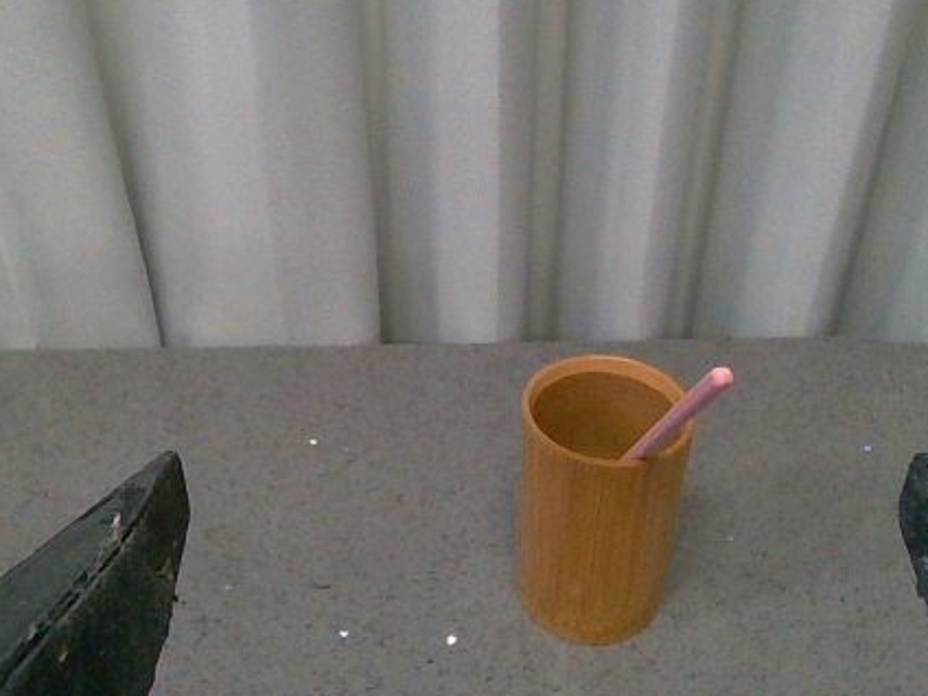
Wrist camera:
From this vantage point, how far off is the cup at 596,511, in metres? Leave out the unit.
0.397
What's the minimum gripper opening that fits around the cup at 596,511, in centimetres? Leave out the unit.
7.5
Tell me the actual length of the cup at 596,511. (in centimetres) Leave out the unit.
14.7
